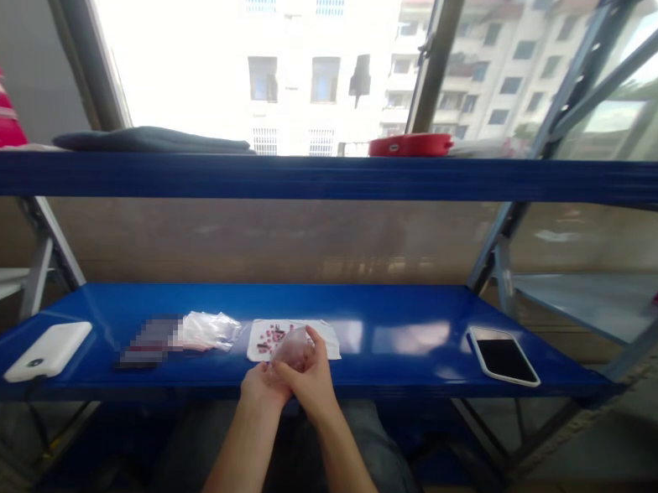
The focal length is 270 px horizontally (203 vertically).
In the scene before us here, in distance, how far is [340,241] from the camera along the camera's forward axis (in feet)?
3.260

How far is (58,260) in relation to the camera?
2.065ft

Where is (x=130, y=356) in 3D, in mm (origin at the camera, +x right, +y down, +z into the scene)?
(-335, 249, 396)

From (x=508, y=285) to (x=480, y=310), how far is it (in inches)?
5.62

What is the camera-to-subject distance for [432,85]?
793 millimetres

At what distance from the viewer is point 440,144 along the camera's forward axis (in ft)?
0.949

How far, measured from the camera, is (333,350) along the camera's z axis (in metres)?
0.479

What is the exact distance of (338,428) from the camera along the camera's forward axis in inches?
11.11

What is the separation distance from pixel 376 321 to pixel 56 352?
0.890m

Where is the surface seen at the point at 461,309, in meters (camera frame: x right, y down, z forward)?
(0.393, 0.255, 0.853)

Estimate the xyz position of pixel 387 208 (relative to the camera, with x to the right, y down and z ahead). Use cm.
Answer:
(18.2, -16.3, 91.5)

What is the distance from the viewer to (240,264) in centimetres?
107.9

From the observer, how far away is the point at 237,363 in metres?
0.442

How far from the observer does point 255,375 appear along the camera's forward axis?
0.330 m
